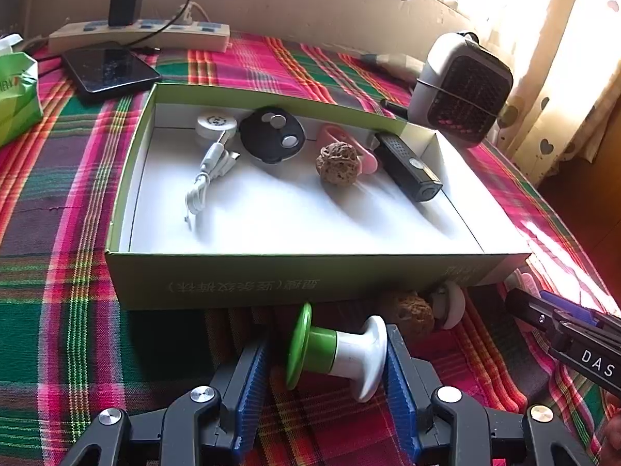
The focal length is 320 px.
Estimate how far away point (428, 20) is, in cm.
52.3
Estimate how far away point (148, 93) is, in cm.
21.7
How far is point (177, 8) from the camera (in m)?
0.376
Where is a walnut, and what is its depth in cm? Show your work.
Location: (337, 163)
Edge pixels: (318, 156), (359, 170)
Size in pixels = √((359 − 318)² + (170 − 156)²) = 43 px
True size ≈ 2.8 cm
Distance = focal length × true size ÷ size in pixels = 320 × 2.8 ÷ 43 = 20.8 cm
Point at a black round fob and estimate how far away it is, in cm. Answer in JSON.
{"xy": [271, 133], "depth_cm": 19.7}
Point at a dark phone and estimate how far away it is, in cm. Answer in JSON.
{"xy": [105, 72], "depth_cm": 20.8}
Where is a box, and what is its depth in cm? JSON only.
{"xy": [277, 235], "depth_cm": 16.5}
